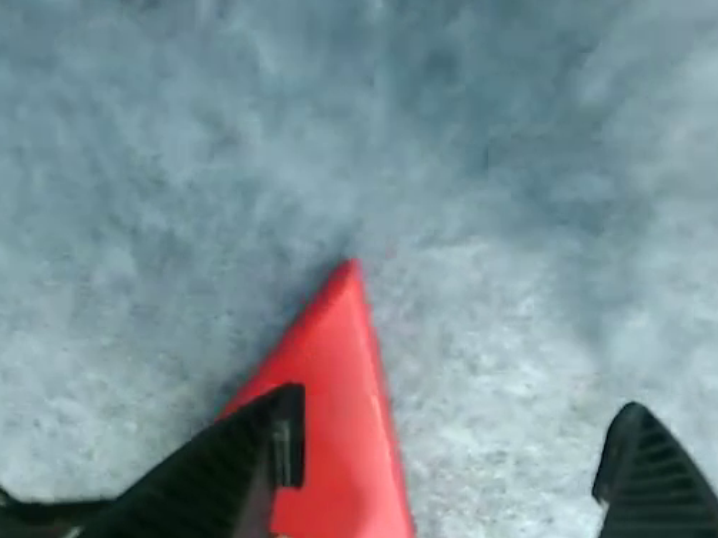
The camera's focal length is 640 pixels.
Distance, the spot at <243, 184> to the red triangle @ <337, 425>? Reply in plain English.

The spot at <243, 184> and the red triangle @ <337, 425> sit about 5.2 cm from each other.

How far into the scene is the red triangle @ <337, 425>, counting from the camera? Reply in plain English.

As far as I can tell, the red triangle @ <337, 425> is 12.9 cm from the camera.

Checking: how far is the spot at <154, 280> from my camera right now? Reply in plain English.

The spot at <154, 280> has a depth from the camera of 12.3 cm.

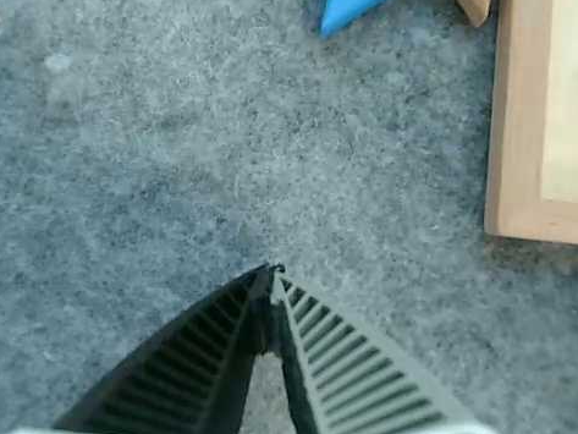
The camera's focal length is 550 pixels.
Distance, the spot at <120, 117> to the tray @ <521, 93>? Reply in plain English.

The spot at <120, 117> and the tray @ <521, 93> sit about 9.6 cm from each other.

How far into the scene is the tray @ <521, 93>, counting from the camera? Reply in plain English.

As far as I can tell, the tray @ <521, 93> is 12.9 cm from the camera.

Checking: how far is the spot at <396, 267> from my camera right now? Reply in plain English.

The spot at <396, 267> has a depth from the camera of 13.5 cm.

